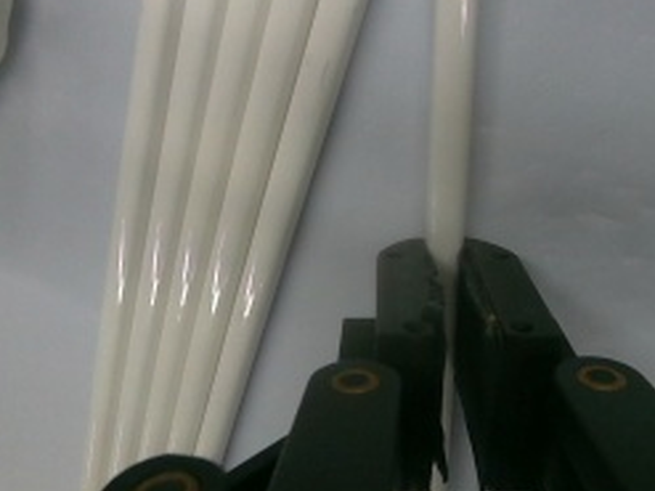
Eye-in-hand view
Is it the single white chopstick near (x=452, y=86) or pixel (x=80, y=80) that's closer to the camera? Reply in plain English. Should be the single white chopstick near (x=452, y=86).
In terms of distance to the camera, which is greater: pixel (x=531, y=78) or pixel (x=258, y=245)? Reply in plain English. Pixel (x=258, y=245).
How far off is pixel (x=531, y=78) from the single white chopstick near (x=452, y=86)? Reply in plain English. Just about 1.3 centimeters.
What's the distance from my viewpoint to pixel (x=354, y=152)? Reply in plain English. Roughly 10.5 centimeters from the viewpoint.
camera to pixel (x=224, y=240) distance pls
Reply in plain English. Close to 11.3 centimeters.
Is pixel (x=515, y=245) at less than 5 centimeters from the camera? no
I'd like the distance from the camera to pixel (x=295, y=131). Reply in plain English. It's roughly 10.5 centimeters from the lens.
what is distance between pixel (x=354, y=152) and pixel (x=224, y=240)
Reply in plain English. approx 3.0 centimeters
